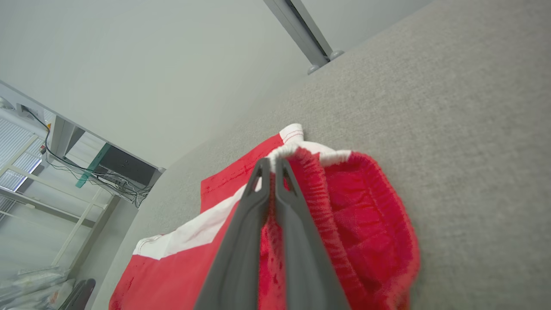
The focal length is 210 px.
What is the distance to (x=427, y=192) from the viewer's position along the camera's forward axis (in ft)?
0.374

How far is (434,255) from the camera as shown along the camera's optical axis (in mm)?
98

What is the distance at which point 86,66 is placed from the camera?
0.670m

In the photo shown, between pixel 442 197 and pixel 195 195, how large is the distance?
0.300m

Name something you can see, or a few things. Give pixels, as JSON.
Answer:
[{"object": "waistband", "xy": [301, 163]}]

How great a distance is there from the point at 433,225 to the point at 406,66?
13.8 centimetres

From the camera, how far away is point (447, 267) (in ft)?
0.302

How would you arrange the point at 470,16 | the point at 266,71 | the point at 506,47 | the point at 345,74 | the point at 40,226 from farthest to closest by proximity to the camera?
the point at 40,226 → the point at 266,71 → the point at 345,74 → the point at 470,16 → the point at 506,47

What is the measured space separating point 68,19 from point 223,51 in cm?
44.6

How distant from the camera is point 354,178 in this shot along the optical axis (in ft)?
0.443

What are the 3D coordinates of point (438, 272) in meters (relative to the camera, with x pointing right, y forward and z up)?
(0.075, 0.093, -0.055)

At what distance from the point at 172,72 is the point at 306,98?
556 millimetres

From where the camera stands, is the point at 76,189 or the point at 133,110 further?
the point at 76,189

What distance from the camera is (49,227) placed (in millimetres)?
2069

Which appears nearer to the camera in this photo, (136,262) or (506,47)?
(506,47)

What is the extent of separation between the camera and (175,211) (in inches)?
13.30

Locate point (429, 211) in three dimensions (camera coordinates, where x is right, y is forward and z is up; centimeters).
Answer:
(8.1, 10.9, -3.1)

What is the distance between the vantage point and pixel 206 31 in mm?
543
